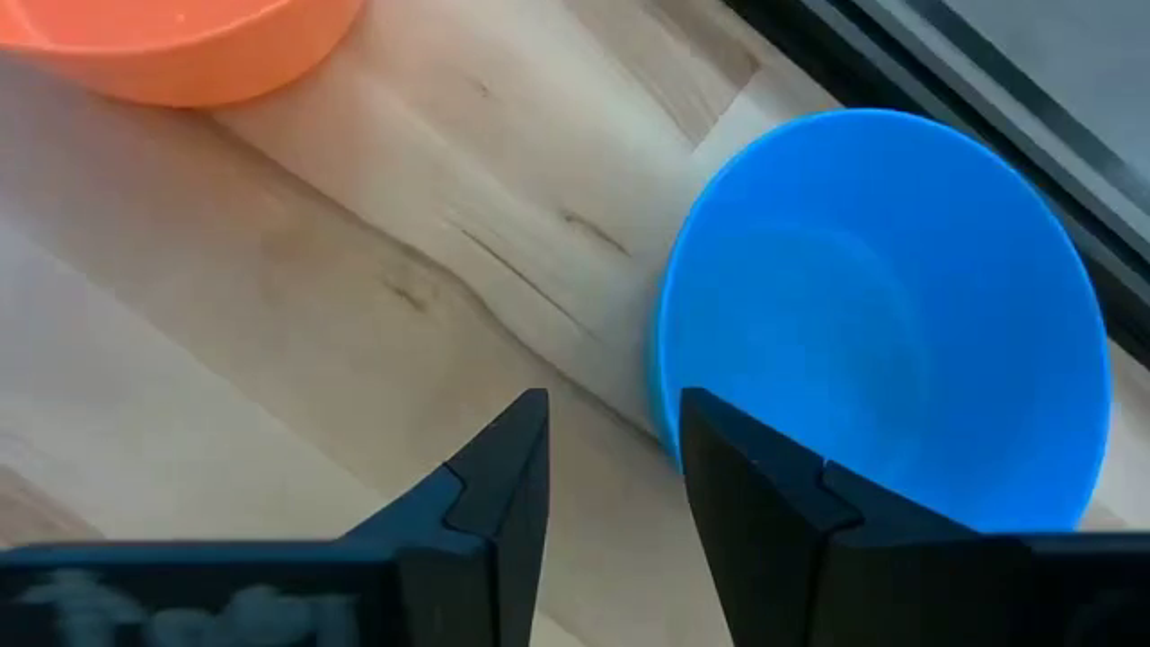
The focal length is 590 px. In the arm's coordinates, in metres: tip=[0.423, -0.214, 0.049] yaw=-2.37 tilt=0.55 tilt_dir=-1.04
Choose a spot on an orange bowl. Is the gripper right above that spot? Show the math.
Orange bowl: at (169, 53)
Where the gripper would land: (582, 419)
Offset right in the picture ≈ -0.091 m
Offset up in the picture ≈ 0.071 m
Picture right, in the arm's axes = (cos(yaw), sin(yaw)) = (cos(-2.37), sin(-2.37)) = (-0.717, -0.697)
Picture up, in the arm's axes = (-sin(yaw), cos(yaw)) = (0.697, -0.717)
Move = offset right · picture right + offset up · picture up = -0.091 · (-0.717, -0.697) + 0.071 · (0.697, -0.717) = (0.115, 0.013) m
Target = tip + move = (0.423, -0.214) + (0.115, 0.013) = (0.538, -0.201) m
Length of the move = √(0.115² + 0.013²) = 0.116 m
Lined up (within 0.02 m)? 0.116 ≥ 0.02, so no
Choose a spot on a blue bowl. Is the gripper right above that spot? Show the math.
Blue bowl: at (875, 313)
Where the gripper would land: (582, 419)
Offset right in the picture ≈ 0.089 m
Offset up in the picture ≈ 0.032 m
Picture right, in the arm's axes = (cos(yaw), sin(yaw)) = (cos(-2.37), sin(-2.37)) = (-0.717, -0.697)
Picture up, in the arm's axes = (-sin(yaw), cos(yaw)) = (0.697, -0.717)
Move = offset right · picture right + offset up · picture up = 0.089 · (-0.717, -0.697) + 0.032 · (0.697, -0.717) = (-0.042, -0.085) m
Target = tip + move = (0.423, -0.214) + (-0.042, -0.085) = (0.381, -0.299) m
Length of the move = √((-0.042)² + (-0.085)²) = 0.095 m
Lined up (within 0.02 m)? 0.095 ≥ 0.02, so no
